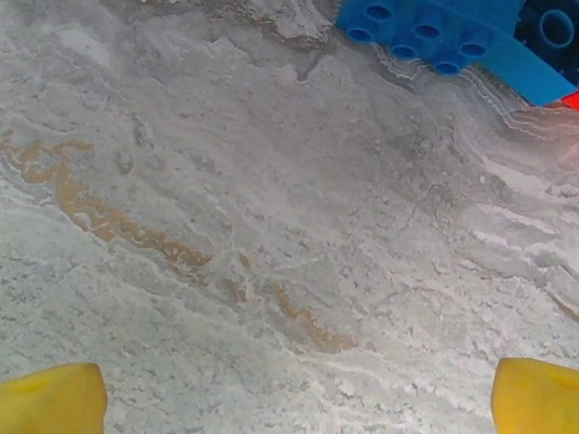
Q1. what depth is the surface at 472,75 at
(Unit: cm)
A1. 17.5 cm

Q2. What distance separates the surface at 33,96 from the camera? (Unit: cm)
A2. 14.4 cm

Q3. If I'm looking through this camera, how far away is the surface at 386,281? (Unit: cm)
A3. 16.3 cm

